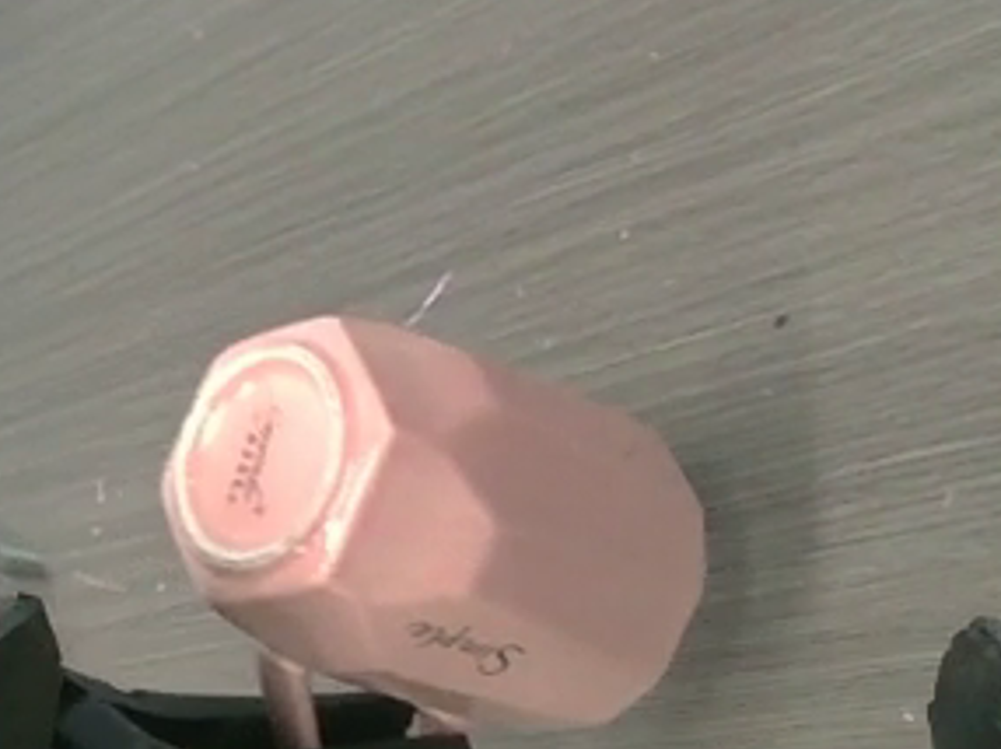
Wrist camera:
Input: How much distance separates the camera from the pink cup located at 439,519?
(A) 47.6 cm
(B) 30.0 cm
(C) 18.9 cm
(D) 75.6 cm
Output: (B)
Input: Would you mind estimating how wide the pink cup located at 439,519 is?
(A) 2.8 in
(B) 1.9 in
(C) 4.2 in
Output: (A)
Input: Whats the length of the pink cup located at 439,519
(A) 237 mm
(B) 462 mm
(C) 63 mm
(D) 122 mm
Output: (D)
